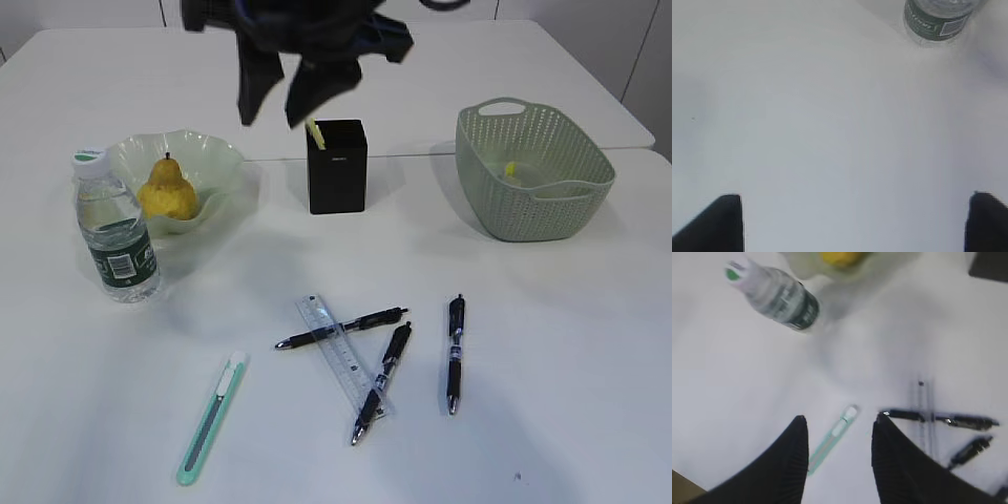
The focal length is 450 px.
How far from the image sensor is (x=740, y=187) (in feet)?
1.444

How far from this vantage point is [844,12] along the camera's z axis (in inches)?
18.30

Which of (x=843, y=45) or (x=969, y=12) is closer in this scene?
(x=969, y=12)

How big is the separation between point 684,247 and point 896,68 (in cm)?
37.9

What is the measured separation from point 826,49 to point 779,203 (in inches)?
6.30

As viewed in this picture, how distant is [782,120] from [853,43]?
0.107 metres

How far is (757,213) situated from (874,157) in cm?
12.3

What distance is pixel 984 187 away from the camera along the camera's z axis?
42.6 cm

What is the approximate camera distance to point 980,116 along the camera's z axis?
0.438 meters

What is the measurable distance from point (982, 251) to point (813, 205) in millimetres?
335

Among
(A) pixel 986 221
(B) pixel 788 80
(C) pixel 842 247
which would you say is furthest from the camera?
(B) pixel 788 80

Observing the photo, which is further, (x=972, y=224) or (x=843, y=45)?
(x=843, y=45)

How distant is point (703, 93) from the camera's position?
1.505 feet

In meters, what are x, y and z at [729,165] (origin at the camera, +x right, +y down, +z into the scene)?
(-0.107, 0.038, 0.444)

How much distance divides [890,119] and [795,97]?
9.7cm

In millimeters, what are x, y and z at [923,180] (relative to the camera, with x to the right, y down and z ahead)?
(79, 52, 430)

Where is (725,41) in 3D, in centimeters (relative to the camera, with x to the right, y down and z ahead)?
(-11.8, -8.7, 46.7)

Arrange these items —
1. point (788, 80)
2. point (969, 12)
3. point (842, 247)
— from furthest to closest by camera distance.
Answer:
point (788, 80) → point (842, 247) → point (969, 12)

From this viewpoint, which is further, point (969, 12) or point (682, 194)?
point (682, 194)

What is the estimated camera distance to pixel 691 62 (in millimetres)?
465

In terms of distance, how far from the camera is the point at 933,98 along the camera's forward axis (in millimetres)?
443

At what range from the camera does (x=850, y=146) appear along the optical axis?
17.32 inches

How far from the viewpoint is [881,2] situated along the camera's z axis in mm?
464
